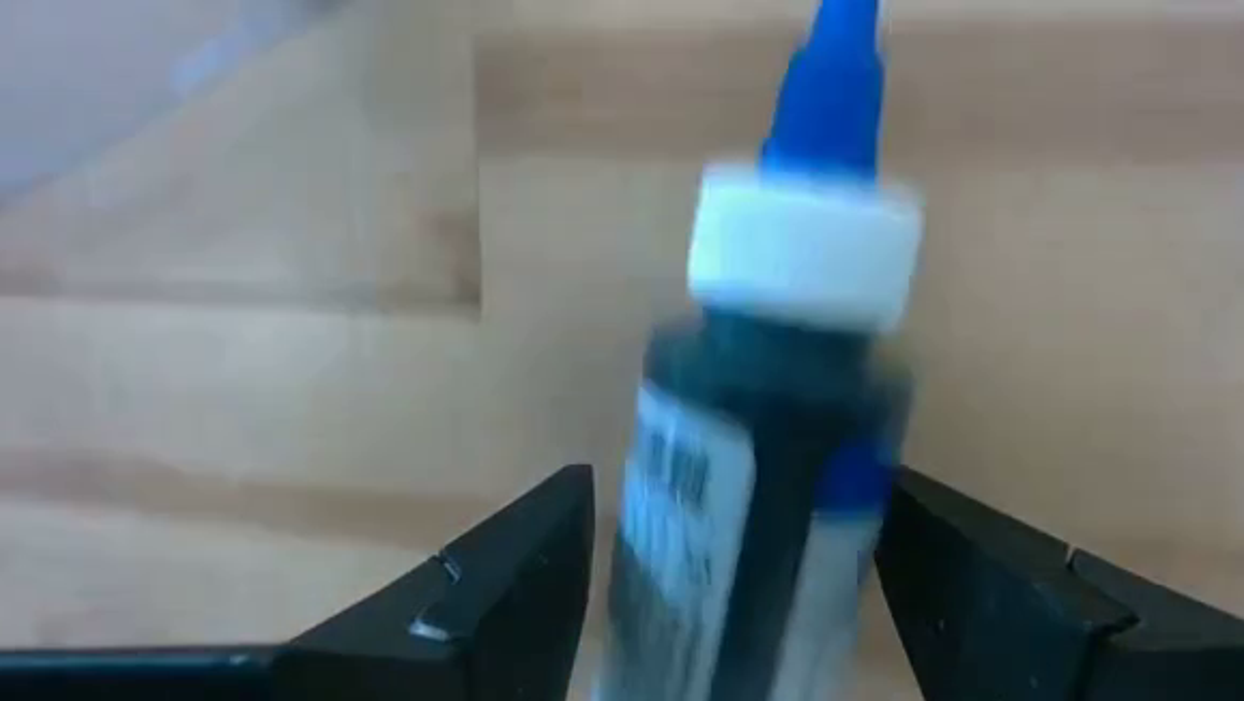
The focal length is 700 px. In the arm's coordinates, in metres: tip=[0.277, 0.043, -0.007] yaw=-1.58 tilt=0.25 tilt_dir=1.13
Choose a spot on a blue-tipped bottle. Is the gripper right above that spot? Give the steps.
Blue-tipped bottle: at (774, 398)
Where the gripper would land: (749, 503)
Gap right in the image ~ 0.006 m
Gap up in the image ~ 0.024 m
Image right, in the arm's axes = (cos(yaw), sin(yaw)) = (cos(-1.58), sin(-1.58)) = (-0.009, -1.000)
Image up, in the arm's axes = (-sin(yaw), cos(yaw)) = (1.000, -0.009)
Move = gap right * image right + gap up * image up = 0.006 * (-0.009, -1.000) + 0.024 * (1.000, -0.009) = (0.024, -0.006) m
Goal = tip + move = (0.277, 0.043) + (0.024, -0.006) = (0.301, 0.037) m
Length of the move = sqrt(0.024**2 + (-0.006)**2) = 0.025 m
Lined up (within 0.02 m)? 0.025 >= 0.02, so no
